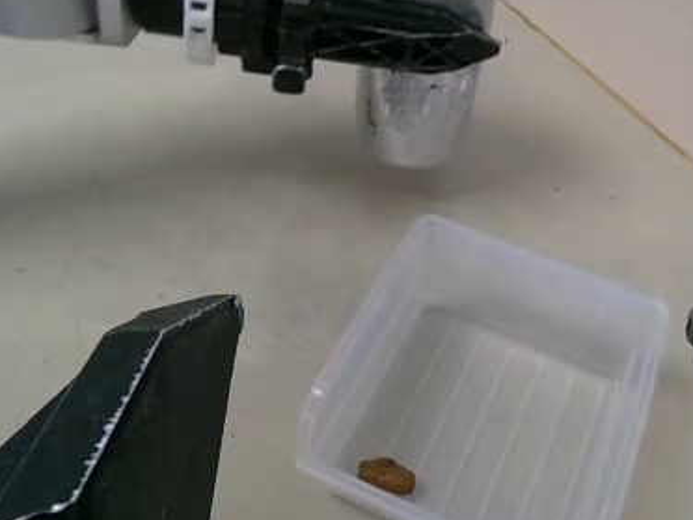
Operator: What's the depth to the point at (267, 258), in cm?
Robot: 31.6cm
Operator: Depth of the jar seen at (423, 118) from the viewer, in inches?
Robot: 12.0in
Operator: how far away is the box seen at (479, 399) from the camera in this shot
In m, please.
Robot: 0.276m
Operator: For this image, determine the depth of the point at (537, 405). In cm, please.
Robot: 27.5cm
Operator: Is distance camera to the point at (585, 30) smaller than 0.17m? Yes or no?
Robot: No
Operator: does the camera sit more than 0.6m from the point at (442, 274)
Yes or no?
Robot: No
